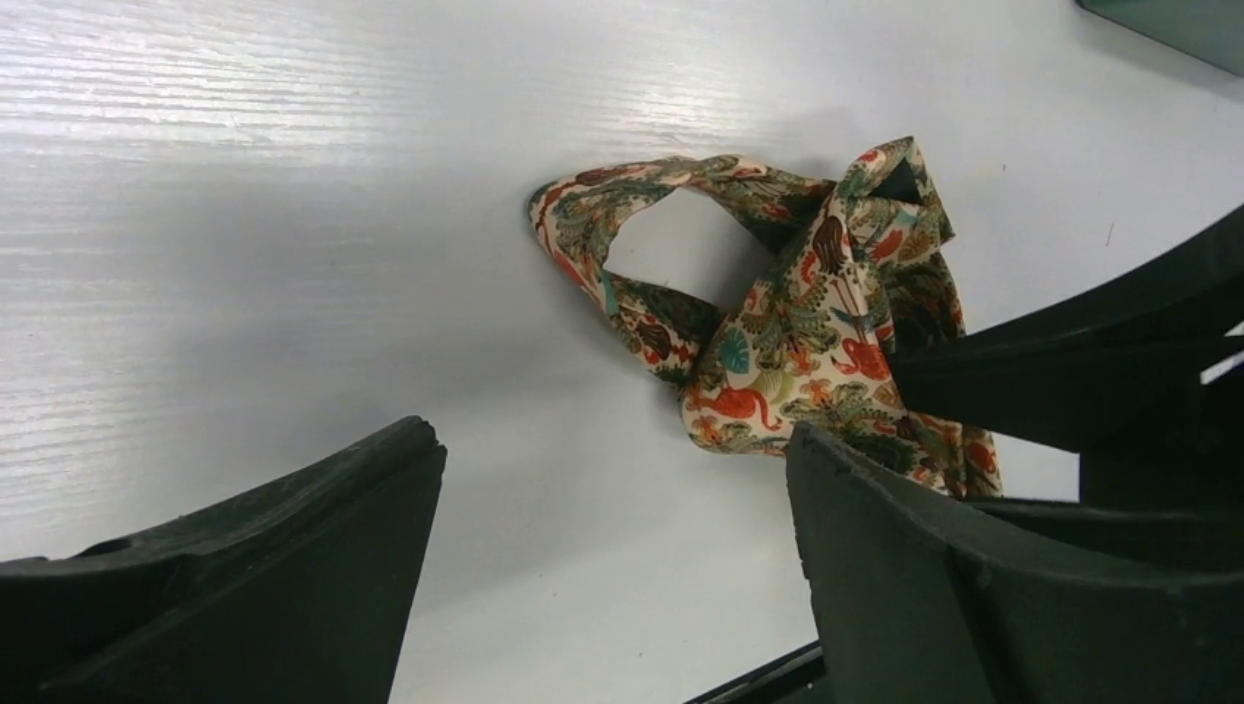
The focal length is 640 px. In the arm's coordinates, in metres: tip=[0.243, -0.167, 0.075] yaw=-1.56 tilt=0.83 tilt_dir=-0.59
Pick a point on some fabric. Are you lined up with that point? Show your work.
Fabric: at (770, 365)
Going straight down, the gripper lands at: (506, 368)
Error right in the picture ≈ 0.074 m
Error up in the picture ≈ 0.000 m
Picture right, in the arm's axes = (cos(yaw), sin(yaw)) = (cos(-1.56), sin(-1.56)) = (0.011, -1.000)
Picture up, in the arm's axes = (-sin(yaw), cos(yaw)) = (1.000, 0.011)
Move = error right * picture right + error up * picture up = 0.074 * (0.011, -1.000) + 0.000 * (1.000, 0.011) = (0.001, -0.074) m
Target = tip + move = (0.243, -0.167) + (0.001, -0.074) = (0.244, -0.241) m
Distance to move = sqrt(0.001^2 + (-0.074)^2) = 0.074 m
Lined up (within 0.02 m)? 0.074 >= 0.02, so no
